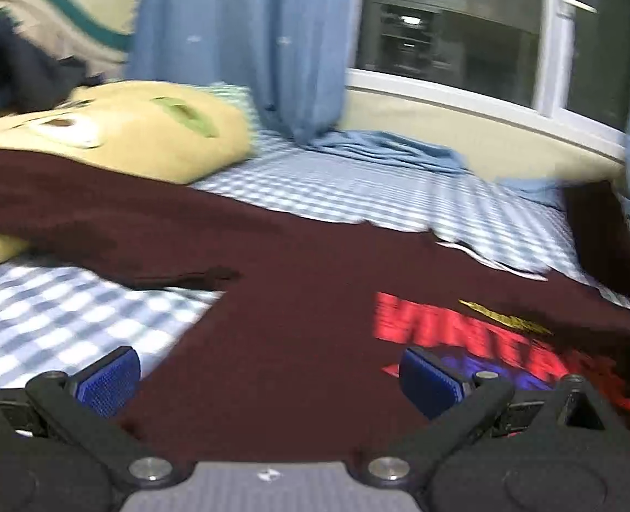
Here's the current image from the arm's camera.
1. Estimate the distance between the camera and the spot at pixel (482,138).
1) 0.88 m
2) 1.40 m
2) 1.40 m
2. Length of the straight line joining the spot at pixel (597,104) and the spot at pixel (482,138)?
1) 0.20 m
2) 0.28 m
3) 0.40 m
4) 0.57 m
4) 0.57 m
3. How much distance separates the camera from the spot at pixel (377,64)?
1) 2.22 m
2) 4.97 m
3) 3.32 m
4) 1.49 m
4) 1.49 m
